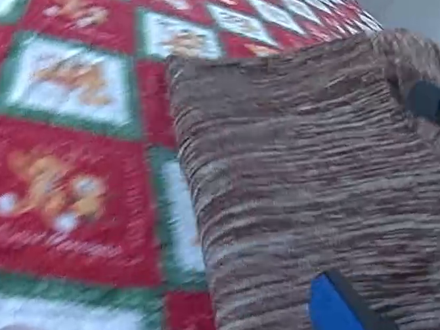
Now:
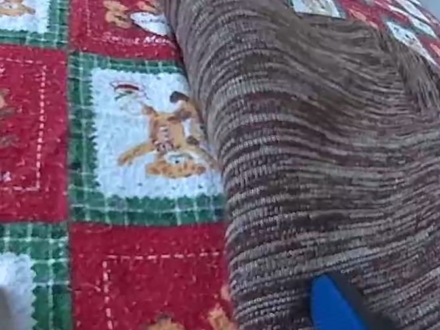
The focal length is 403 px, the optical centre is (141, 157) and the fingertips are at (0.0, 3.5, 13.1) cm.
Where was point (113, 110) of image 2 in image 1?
[185, 199]
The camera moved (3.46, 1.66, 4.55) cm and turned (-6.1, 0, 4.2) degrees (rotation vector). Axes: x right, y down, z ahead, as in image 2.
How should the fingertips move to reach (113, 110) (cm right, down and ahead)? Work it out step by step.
Same point in image 1: (185, 199)
Lens distortion: small
Without the rotation = (185, 199) rotated by (6.1, 0, -4.2) degrees = (186, 153)
Shift in x = 186 - 113 = 73 px
Pixels from centre = 186 - 141 = 45 px
Depth = (focal length * move right - pixels from centre * move ahead) / shift = (403 * 3.46 - 45 * 4.55) / 73 = (1394.38 - 204.75) / 73 = 1189.63 / 73 = 16.3 cm
Right of the camera = (x - centre x) * depth / focal length = (113 - 141) * 16.3 / 403 = -1.1 cm
Down from the camera = (y - centre y) * depth / focal length = (110 - 157) * 16.3 / 403 = -1.9 cm
Offset = (right, down, depth) - fingertips = (-1.1, -1.9, 16.3) - (0.0, 3.5, 13.1) = (-1.1, -5.4, 3.2) cm
If I closed now, would that point be between the fingertips? no
